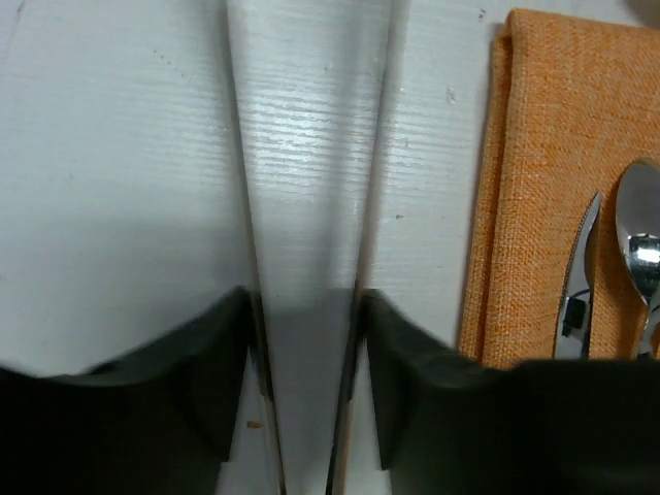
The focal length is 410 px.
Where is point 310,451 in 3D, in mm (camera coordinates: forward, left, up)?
(165, 5, -82)

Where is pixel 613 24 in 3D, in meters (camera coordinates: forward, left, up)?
(0.155, -0.112, 0.088)

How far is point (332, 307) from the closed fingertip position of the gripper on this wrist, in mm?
15

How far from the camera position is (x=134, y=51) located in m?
0.14

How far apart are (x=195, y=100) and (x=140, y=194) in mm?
39

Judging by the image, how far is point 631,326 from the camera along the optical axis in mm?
174

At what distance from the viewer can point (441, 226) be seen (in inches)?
6.40

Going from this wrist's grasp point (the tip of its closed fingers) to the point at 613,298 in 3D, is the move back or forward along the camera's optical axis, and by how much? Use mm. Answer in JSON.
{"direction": "forward", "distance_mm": 21}

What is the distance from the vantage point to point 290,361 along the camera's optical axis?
0.525ft

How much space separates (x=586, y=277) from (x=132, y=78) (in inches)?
7.54

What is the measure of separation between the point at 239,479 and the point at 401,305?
9.6cm

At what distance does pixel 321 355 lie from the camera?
0.530ft

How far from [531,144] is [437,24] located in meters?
0.06

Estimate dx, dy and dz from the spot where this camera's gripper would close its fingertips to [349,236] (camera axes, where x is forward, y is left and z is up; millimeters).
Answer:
(8, -16, 22)

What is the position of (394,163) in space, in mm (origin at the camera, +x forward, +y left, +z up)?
(157, -28, 34)

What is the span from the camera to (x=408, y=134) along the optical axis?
157 millimetres

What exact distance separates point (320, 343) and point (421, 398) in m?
0.10

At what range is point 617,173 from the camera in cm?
16.5

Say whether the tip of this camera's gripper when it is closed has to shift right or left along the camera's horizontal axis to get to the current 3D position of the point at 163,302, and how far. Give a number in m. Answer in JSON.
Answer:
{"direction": "left", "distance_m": 0.054}

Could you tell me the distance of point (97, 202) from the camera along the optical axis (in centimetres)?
14.3

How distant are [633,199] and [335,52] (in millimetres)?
135

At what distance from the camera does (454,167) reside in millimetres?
161
